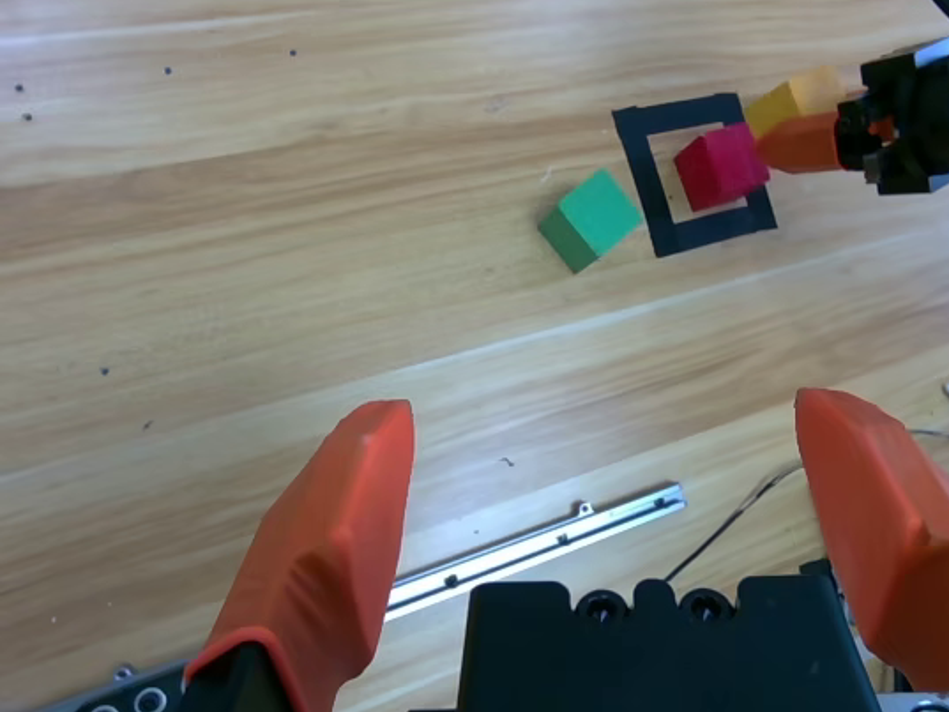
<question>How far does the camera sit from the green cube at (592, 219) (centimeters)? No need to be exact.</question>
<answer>Approx. 40 centimeters.</answer>
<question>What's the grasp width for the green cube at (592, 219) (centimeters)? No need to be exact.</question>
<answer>Approx. 5 centimeters.</answer>
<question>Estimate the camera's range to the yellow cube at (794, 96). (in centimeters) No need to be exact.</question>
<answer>Approx. 38 centimeters.</answer>
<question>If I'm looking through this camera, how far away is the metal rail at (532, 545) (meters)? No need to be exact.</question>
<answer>Approx. 0.40 meters.</answer>
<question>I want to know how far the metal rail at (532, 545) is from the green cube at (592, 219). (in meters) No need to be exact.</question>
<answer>Approx. 0.19 meters.</answer>
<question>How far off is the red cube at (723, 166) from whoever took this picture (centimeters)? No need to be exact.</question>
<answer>Approx. 43 centimeters.</answer>
